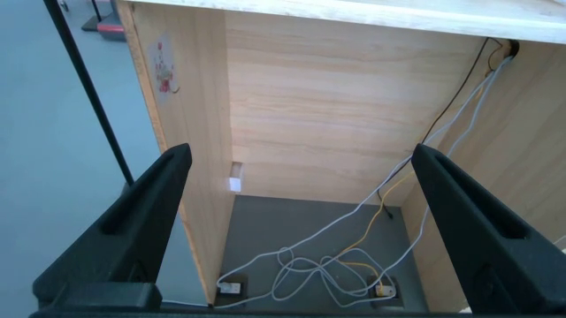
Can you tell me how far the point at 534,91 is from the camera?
2.378ft

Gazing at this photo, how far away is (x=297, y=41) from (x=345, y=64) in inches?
6.13

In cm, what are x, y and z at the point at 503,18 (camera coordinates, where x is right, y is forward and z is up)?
(19.6, 26.8, 13.2)

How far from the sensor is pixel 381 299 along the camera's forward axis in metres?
1.08

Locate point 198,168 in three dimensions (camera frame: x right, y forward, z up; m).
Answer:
(-0.178, 0.628, -0.003)

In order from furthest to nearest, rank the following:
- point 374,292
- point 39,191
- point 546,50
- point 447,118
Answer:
point 39,191, point 374,292, point 447,118, point 546,50

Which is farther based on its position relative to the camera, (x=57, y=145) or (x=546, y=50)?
(x=57, y=145)

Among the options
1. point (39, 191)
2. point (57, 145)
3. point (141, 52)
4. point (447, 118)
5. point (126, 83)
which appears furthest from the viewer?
point (126, 83)

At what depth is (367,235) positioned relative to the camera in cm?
123.3

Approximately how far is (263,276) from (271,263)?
0.05m

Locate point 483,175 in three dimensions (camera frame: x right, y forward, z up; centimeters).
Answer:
(57.5, 86.6, -2.4)

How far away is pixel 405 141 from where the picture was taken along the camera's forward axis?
3.525ft

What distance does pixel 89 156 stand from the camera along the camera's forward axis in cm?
141.5

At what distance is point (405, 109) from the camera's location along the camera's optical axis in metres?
0.97

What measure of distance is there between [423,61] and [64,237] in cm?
140.0

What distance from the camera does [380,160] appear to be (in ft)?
3.75

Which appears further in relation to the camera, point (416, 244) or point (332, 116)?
point (416, 244)

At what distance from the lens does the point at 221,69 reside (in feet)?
2.61

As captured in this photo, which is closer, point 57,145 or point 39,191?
point 39,191

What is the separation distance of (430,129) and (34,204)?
5.133 ft

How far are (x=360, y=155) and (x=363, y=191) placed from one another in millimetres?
218

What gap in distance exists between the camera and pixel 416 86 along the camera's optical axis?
913 millimetres

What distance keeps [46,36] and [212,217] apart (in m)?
2.02
